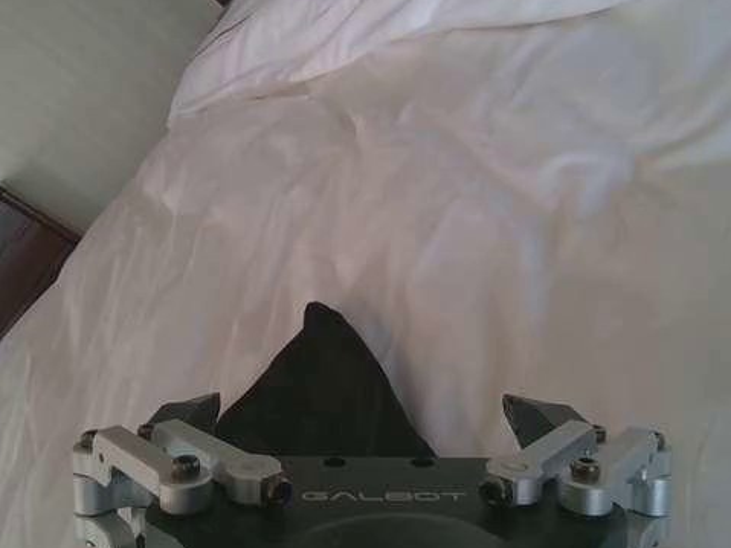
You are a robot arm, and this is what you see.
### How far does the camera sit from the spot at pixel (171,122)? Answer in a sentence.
As far as I can tell, the spot at pixel (171,122) is 160.9 cm from the camera.

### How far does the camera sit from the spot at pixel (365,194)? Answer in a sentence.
As far as I can tell, the spot at pixel (365,194) is 48.7 cm from the camera.

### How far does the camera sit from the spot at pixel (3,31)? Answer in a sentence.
As far as I can tell, the spot at pixel (3,31) is 293.5 cm from the camera.

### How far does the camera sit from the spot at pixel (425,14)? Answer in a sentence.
As far as I can tell, the spot at pixel (425,14) is 56.6 cm from the camera.

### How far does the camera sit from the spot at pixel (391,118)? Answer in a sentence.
As far as I can tell, the spot at pixel (391,118) is 52.4 cm from the camera.

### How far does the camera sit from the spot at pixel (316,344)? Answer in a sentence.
As far as I can tell, the spot at pixel (316,344) is 41.9 cm from the camera.

